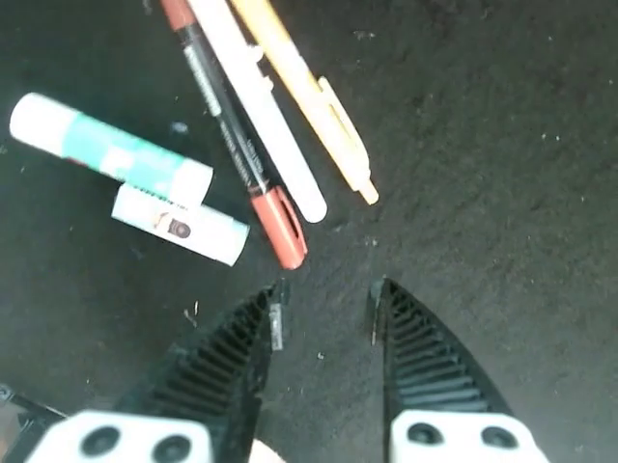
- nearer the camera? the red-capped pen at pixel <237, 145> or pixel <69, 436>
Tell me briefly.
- Pixel <69, 436> is closest.
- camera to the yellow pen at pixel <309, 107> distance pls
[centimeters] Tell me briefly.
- The depth is 19.1 cm.
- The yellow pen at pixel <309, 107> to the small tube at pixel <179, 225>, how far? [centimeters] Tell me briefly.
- ~8.1 cm
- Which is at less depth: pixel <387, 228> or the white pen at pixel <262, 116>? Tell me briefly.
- The white pen at pixel <262, 116> is the nearer one.
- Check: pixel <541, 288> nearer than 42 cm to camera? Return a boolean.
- True
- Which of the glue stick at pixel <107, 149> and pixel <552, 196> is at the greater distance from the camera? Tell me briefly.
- It's pixel <552, 196>.
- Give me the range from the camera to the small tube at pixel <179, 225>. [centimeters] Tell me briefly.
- 20.3 cm or so.
